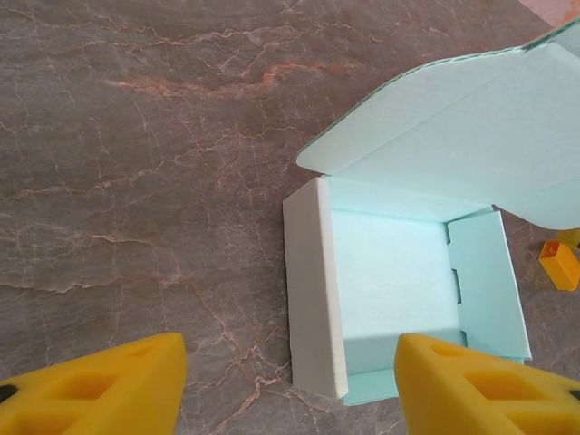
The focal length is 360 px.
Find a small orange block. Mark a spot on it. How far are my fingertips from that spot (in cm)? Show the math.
Where the fingertips would meet: pixel (290, 350), depth ≈ 9.4 cm
Small orange block: pixel (558, 262), depth ≈ 33.0 cm
Ahead = object depth - fingertip depth = 33.0 - 9.4 = 23.6 cm
Right of the fingertips ≈ 25.4 cm
Down from the fingertips ≈ 0.6 cm
Total distance = √(ahead² + right² + down²) = √(23.6² + 25.4² + 0.6²) = 34.7 cm
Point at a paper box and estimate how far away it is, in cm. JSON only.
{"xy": [397, 251], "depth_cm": 24.7}
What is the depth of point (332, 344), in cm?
15.3
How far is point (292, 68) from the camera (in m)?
0.243
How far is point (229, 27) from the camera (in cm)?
22.5
